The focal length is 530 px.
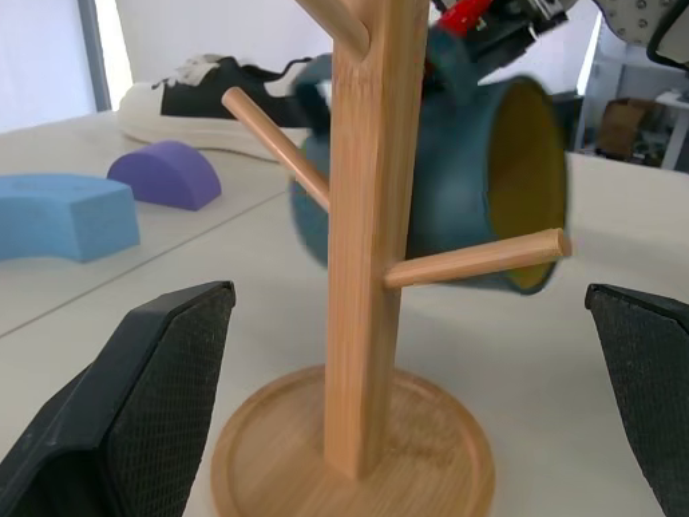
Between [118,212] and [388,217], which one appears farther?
[118,212]

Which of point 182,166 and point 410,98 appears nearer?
point 410,98

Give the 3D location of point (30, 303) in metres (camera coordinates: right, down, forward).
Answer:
(-0.204, 0.029, 0.351)

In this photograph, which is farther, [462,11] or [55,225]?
[55,225]

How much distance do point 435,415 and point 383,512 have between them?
0.061 meters

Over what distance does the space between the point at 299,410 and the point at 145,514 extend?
0.197 metres

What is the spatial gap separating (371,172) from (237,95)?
0.212ft

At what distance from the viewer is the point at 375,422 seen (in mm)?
215

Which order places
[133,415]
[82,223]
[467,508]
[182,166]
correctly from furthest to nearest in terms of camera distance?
[182,166]
[82,223]
[467,508]
[133,415]

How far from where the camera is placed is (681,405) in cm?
6.9

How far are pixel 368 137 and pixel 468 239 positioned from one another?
0.183ft

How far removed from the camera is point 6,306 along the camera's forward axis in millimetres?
347

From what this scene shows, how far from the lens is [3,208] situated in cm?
38.1

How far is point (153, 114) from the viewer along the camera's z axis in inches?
25.11

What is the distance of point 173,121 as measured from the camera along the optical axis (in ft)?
2.069

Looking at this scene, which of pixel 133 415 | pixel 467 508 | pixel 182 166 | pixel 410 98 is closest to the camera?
pixel 133 415

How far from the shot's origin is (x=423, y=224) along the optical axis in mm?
192

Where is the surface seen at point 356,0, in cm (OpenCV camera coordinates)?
(0.3, -7.0, 14.4)

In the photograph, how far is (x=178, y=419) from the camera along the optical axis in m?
0.076

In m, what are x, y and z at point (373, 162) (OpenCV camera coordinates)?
(0.009, -0.029, 0.159)

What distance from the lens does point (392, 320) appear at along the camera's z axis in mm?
195

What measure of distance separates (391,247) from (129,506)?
0.406ft

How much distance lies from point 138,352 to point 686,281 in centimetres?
45.5
